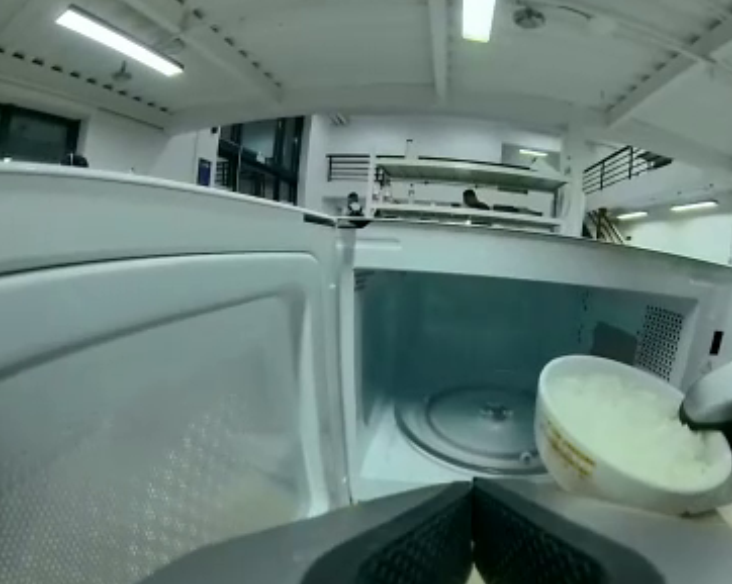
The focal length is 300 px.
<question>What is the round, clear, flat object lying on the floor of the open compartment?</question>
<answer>It is a microwave's glass turntable.</answer>
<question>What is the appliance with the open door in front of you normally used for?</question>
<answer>Heating food</answer>
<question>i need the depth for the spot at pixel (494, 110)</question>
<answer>2998 mm.</answer>
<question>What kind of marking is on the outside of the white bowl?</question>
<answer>Yellowish printed lettering</answer>
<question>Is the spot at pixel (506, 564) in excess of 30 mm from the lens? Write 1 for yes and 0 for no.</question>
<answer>1</answer>
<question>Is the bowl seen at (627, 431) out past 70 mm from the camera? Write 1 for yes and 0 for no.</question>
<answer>1</answer>
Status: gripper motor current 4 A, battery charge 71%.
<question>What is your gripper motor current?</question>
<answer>4 A</answer>
